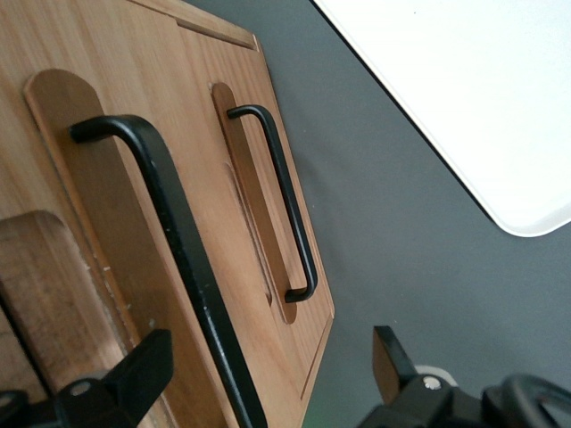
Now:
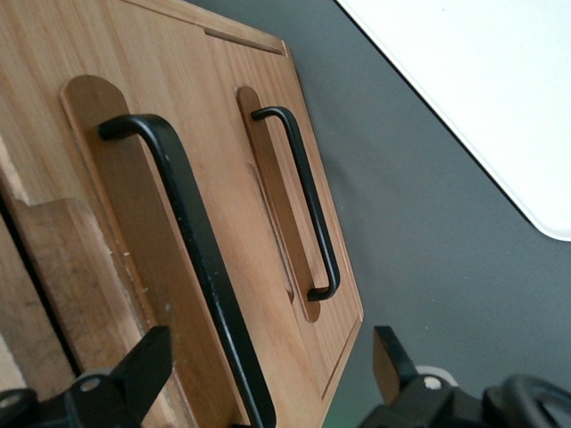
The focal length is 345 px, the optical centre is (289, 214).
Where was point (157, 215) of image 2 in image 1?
[137, 224]
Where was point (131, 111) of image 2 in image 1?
[105, 110]
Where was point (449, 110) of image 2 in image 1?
[418, 111]
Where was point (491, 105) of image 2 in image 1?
[457, 107]
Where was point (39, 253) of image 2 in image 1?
[5, 274]
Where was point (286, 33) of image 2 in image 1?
[257, 27]
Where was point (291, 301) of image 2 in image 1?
[269, 304]
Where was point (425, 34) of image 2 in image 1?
[396, 35]
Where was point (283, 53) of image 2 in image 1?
[254, 48]
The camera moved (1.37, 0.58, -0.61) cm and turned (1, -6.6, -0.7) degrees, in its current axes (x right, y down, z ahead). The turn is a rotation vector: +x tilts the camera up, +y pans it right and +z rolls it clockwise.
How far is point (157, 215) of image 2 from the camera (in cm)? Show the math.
In image 1: (137, 224)
Lens distortion: small
Corrected for the turn = (137, 224) rotated by (-1, 6.6, 0.7) degrees = (182, 228)
Shift in x = 182 - 157 = 25 px
Pixels from centre = 182 - 289 = -107 px
Depth = (focal length × move right - pixels from centre × move ahead) / shift = (345 × 1.37 - (-107) × (-0.61)) / 25 = (472.65 - 65.27) / 25 = 407.38 / 25 = 16.3 cm
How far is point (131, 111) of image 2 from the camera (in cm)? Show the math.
In image 1: (105, 110)
Lens distortion: small
Corrected for the turn = (105, 110) rotated by (-1, 6.6, 0.7) degrees = (155, 120)
Shift in x = 155 - 131 = 24 px
Pixels from centre = 155 - 289 = -134 px
Depth = (focal length × move right - pixels from centre × move ahead) / shift = (345 × 1.37 - (-134) × (-0.61)) / 24 = (472.65 - 81.74) / 24 = 390.91 / 24 = 16.3 cm
